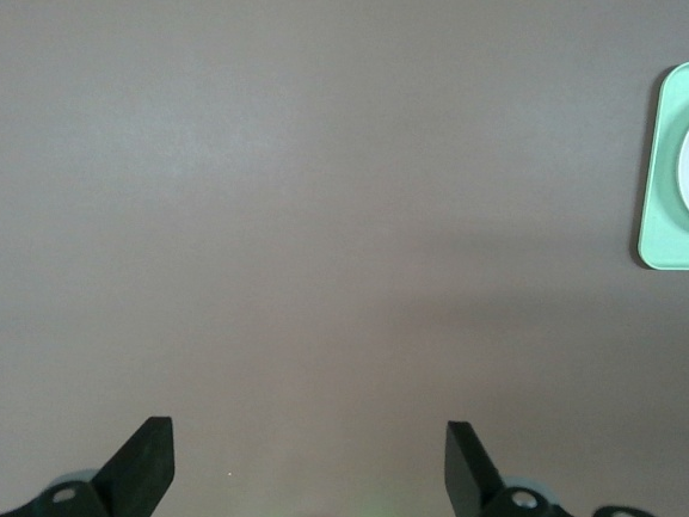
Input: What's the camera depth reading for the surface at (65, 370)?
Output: about 66.0 cm
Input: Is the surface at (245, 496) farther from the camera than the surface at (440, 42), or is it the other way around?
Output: the surface at (245, 496)
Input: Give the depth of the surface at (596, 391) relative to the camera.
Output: about 66.8 cm
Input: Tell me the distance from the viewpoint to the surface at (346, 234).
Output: about 63.0 cm
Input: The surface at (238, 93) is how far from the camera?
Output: about 60.1 cm
